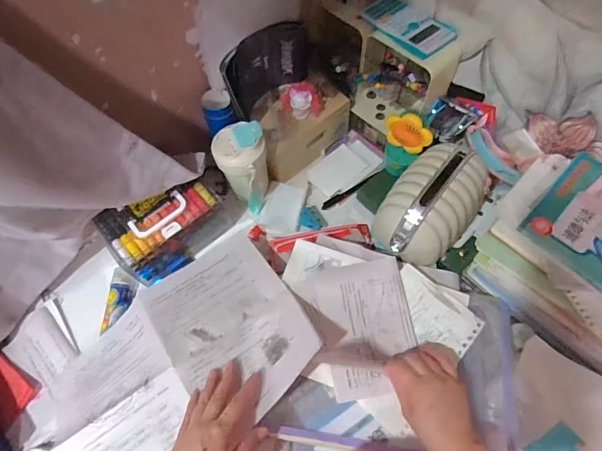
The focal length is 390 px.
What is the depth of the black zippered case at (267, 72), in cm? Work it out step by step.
Edges: (228, 92), (307, 35)
Physical span ≈ 17.8 cm
Span in the image = sqrt((307 - 228)^2 + (92 - 35)^2) = 97 px
Distance from the camera = focal length * physical span / span in the image = 390 * 17.8 / 97 = 71.6 cm
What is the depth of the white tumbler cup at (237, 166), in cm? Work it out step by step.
Edges: (244, 121), (254, 214)
Physical span ≈ 16.8 cm
Span in the image = sqrt((254 - 244)^2 + (214 - 121)^2) = 94 px
Distance from the camera = focal length * physical span / span in the image = 390 * 16.8 / 94 = 69.7 cm
